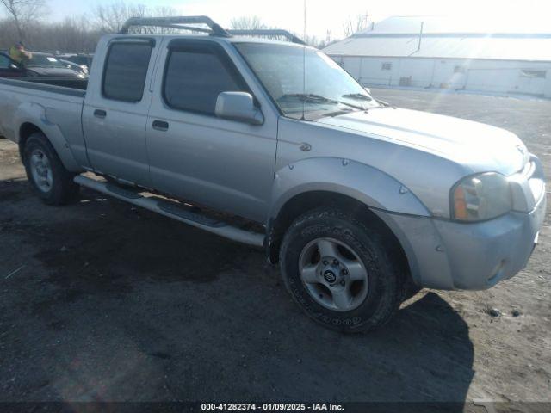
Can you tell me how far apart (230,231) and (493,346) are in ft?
6.86

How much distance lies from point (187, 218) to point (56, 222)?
207 centimetres

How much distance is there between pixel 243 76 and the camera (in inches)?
128

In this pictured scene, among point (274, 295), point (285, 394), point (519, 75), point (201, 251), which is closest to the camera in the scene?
point (285, 394)

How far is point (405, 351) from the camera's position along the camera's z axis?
111 inches

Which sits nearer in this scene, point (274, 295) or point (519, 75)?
point (274, 295)

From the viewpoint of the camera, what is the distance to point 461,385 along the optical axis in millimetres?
2535

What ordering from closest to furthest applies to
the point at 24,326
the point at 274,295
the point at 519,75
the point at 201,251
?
1. the point at 24,326
2. the point at 274,295
3. the point at 201,251
4. the point at 519,75

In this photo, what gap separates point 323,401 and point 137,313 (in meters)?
1.55

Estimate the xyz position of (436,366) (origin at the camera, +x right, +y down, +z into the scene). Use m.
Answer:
(1.03, 1.03, 2.68)

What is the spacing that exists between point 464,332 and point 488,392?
0.60m

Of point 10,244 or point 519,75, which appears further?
point 519,75

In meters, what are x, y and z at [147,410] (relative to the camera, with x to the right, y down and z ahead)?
(-0.69, 1.11, 2.27)

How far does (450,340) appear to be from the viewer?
2951mm

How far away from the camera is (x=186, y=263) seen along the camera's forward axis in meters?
3.96

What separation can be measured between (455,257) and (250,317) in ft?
5.02

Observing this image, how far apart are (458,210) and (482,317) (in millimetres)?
1304

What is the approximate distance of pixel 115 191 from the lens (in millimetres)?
4426

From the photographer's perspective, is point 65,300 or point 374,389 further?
point 65,300

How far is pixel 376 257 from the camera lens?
2.64 meters

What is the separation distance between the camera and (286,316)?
3195 mm

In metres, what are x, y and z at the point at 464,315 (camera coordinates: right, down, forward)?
(1.46, 0.84, 3.24)

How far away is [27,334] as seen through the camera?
287cm
